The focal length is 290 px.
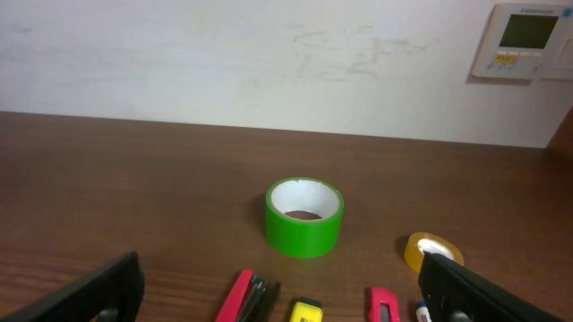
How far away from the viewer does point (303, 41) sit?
1.801 ft

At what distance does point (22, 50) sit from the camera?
58.1 cm

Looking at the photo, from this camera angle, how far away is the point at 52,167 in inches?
17.66

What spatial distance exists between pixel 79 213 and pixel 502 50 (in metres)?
0.726

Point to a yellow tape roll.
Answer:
[428, 247]

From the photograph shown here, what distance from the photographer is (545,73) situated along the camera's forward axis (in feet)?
1.780

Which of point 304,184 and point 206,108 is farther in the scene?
point 206,108

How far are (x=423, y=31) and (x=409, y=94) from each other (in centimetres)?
11.7

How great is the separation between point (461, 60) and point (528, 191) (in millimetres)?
262

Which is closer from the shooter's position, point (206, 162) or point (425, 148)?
point (206, 162)

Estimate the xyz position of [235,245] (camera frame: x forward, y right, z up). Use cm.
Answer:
(33.0, -5.6, -9.7)

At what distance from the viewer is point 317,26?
0.535 m

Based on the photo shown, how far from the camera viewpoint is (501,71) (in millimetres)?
541

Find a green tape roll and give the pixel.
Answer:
(304, 217)

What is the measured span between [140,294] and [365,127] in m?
0.587

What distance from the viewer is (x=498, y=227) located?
385 millimetres

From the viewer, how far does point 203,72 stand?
1.921 feet

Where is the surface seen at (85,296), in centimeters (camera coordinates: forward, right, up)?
(6.8, -4.7, -3.2)

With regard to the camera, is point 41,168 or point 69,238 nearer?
point 69,238
